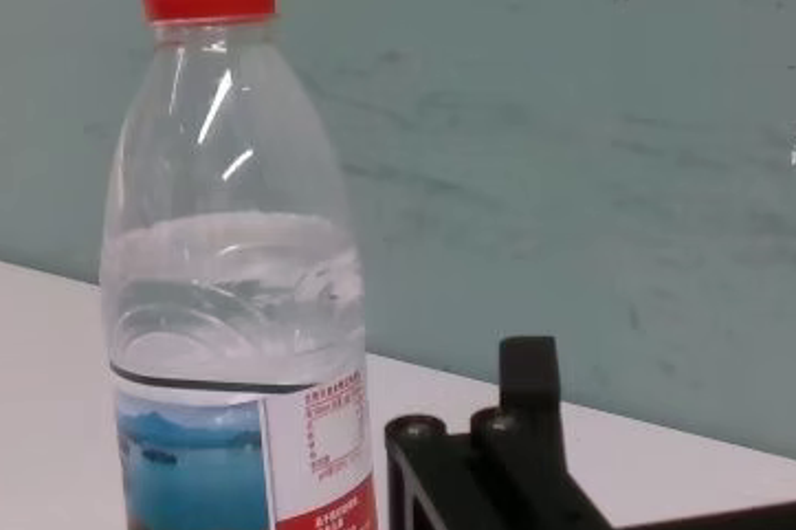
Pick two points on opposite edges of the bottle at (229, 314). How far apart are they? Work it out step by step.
Physical size ≈ 6.1 cm
Endpoints: (105, 323), (361, 305)
Size in pixels = √((361 − 105)² + (323 − 305)²) = 257 px
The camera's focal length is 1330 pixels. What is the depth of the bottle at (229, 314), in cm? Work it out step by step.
Distance = focal length × physical size ÷ size in pixels = 1330 × 6.1 ÷ 257 = 31.6 cm
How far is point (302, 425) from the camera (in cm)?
31.4
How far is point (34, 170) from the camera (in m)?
0.91
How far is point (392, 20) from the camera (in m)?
0.67
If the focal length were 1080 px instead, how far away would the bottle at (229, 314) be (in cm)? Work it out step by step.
Distance = focal length × physical size ÷ size in pixels = 1080 × 6.1 ÷ 257 = 25.6 cm
